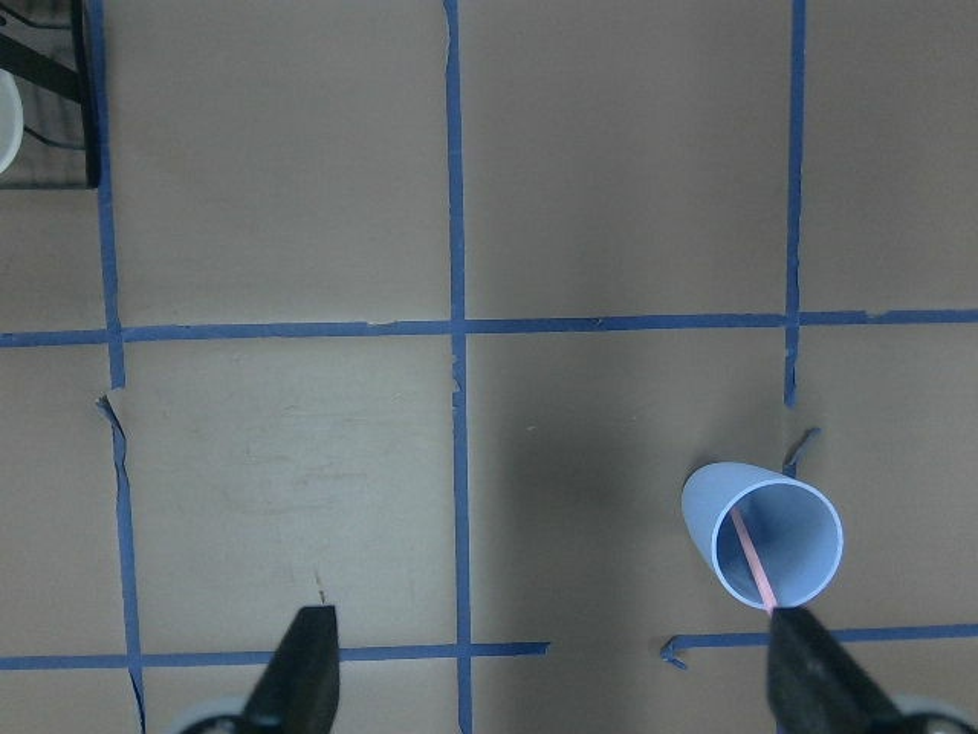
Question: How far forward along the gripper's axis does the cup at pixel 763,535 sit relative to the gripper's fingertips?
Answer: approx. 328 millimeters

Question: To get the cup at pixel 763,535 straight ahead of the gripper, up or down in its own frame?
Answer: down

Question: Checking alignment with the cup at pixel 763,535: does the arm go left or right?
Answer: right

